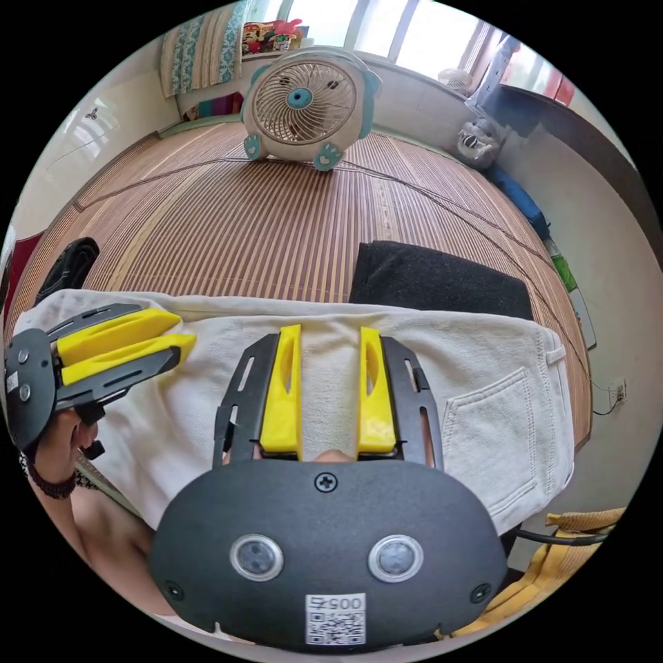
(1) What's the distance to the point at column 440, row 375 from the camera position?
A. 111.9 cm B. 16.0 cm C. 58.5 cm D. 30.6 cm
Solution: B
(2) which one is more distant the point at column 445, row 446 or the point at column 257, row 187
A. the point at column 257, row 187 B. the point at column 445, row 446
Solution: A
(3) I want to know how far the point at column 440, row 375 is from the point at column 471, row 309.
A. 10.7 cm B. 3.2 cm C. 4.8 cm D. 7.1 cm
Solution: A
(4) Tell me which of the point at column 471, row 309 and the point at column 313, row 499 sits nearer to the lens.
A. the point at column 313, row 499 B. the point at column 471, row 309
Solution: A
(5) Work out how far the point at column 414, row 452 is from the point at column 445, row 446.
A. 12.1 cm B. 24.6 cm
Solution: A
